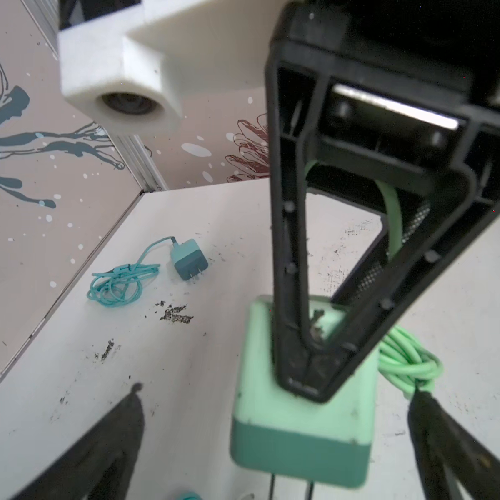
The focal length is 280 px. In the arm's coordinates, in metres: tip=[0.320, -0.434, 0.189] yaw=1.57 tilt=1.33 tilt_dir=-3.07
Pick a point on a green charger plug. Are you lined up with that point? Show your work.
Green charger plug: pixel (306, 440)
Spot straight below the gripper: (270, 406)
Gap right in the image: about 0.012 m
Gap up in the image: about -0.013 m
Image right, in the arm's axes = (cos(yaw), sin(yaw)) = (cos(1.57), sin(1.57)) = (0.001, 1.000)
Image up, in the arm's axes = (-sin(yaw), cos(yaw)) = (-1.000, 0.001)
Move = gap right * image right + gap up * image up = 0.012 * (0.001, 1.000) + (-0.013) * (-1.000, 0.001) = (0.013, 0.012) m
Goal = tip + move = (0.320, -0.434) + (0.013, 0.012) = (0.333, -0.422) m
Length of the move = sqrt(0.013^2 + 0.012^2) = 0.018 m
Lined up (within 0.02 m)? 0.018 < 0.02, so yes
